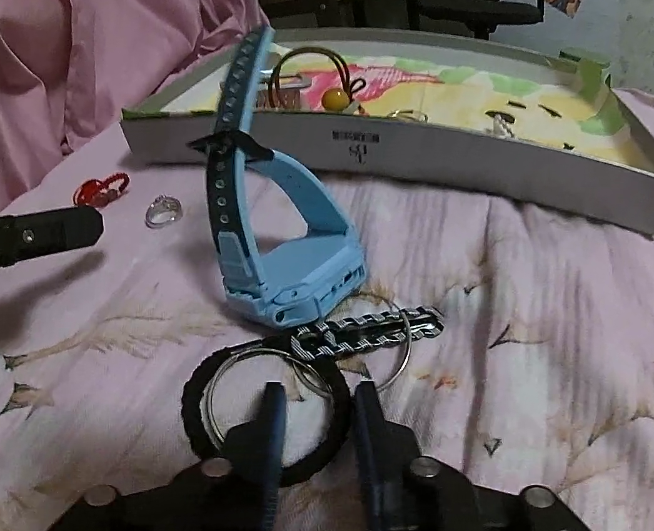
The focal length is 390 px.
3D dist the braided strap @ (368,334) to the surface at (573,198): 12.9 centimetres
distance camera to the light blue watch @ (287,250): 15.6 centimetres
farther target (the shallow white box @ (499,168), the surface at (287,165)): the shallow white box @ (499,168)
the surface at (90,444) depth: 9.1 centimetres
